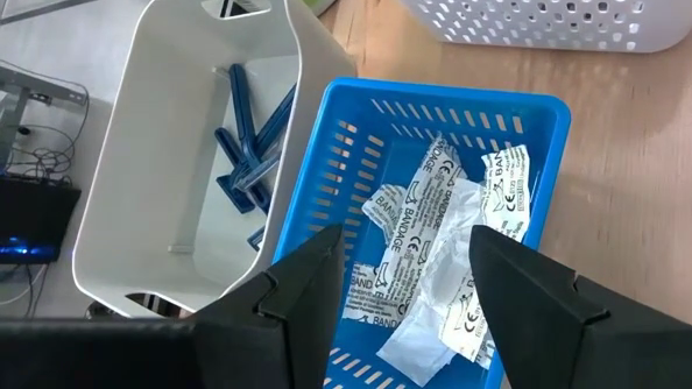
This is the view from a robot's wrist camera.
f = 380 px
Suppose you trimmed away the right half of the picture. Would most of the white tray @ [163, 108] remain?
yes
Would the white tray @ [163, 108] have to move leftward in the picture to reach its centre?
no
